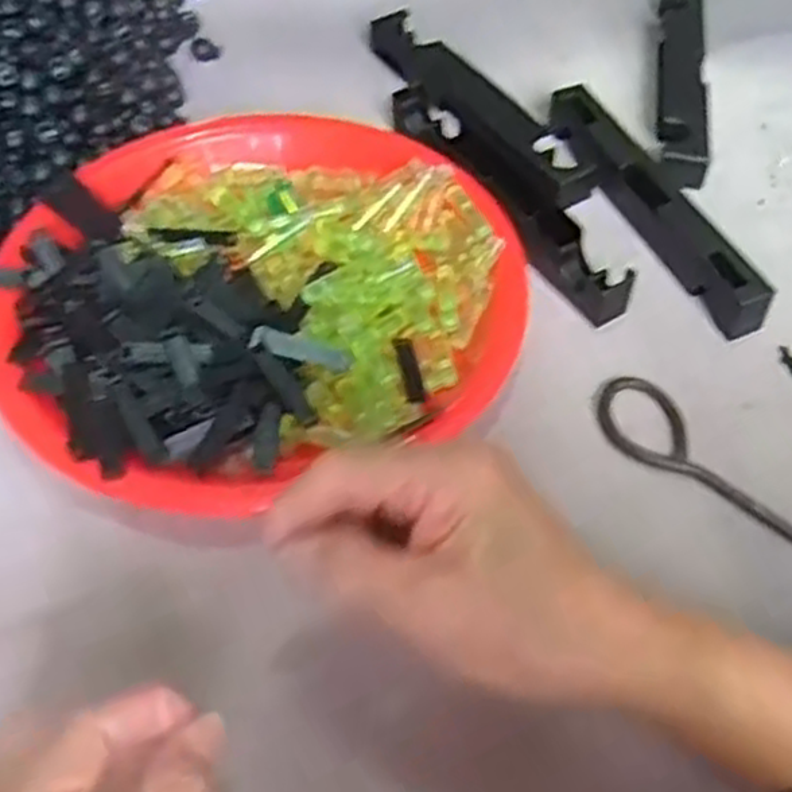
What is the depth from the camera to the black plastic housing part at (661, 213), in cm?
52.6
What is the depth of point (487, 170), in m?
0.513
